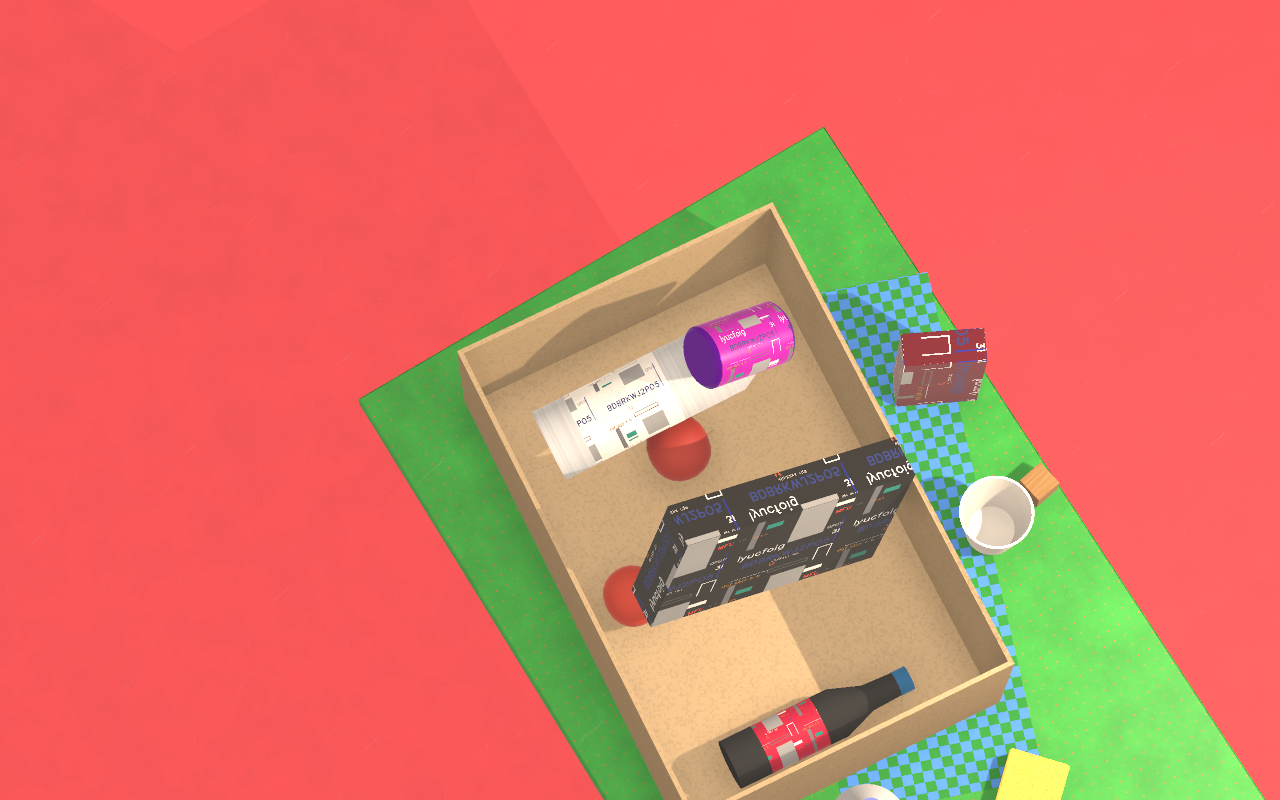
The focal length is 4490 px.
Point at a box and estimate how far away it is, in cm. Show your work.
Location: (771, 531)
Endpoints: (638, 573), (908, 487)
Size in pixels = √((908 − 638)² + (573 − 487)²) = 283 px
Actual size ≈ 31.9 cm
Depth = focal length × actual size ÷ size in pixels = 4490 × 31.9 ÷ 283 = 506.1 cm
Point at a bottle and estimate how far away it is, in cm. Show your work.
Location: (807, 727)
Endpoints: (728, 765), (910, 677)
Size in pixels = √((910 − 728)² + (765 − 677)²) = 202 px
Actual size ≈ 23.5 cm
Depth = focal length × actual size ÷ size in pixels = 4490 × 23.5 ÷ 202 = 522.4 cm
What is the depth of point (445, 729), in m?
5.857
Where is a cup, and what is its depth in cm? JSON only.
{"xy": [996, 514], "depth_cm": 526.0}
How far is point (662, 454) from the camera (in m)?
5.208
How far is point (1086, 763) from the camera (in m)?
5.187
